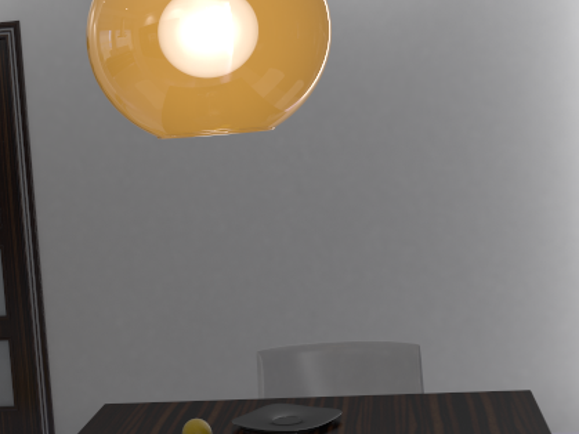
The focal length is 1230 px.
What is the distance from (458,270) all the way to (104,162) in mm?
1700

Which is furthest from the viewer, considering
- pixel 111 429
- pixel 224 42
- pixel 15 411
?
pixel 15 411

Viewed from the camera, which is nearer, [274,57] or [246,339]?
[274,57]

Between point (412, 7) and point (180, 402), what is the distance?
2.81m

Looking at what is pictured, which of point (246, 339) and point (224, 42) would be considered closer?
point (224, 42)

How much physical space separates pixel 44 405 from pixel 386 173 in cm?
198

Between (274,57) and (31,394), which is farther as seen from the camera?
(31,394)

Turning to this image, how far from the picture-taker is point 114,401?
19.2 feet

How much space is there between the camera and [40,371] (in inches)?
231

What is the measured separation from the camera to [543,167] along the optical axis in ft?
18.4

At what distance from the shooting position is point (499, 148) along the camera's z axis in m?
5.60

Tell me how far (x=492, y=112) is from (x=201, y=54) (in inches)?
161

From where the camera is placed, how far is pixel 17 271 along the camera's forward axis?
585cm

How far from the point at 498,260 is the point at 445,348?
1.53ft

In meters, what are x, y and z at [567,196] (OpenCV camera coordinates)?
(1.21, -0.09, 5.60)

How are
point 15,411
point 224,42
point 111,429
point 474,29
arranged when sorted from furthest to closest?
point 15,411 → point 474,29 → point 111,429 → point 224,42

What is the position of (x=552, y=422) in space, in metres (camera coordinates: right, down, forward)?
(1.16, 0.92, 5.70)

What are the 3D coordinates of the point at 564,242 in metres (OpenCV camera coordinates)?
(1.20, 0.11, 5.62)

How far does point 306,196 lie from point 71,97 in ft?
3.95

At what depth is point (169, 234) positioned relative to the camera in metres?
5.76

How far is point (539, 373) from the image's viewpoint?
5.68m

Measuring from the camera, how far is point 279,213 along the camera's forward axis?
5.71 metres

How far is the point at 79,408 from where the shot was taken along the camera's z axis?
19.3 feet
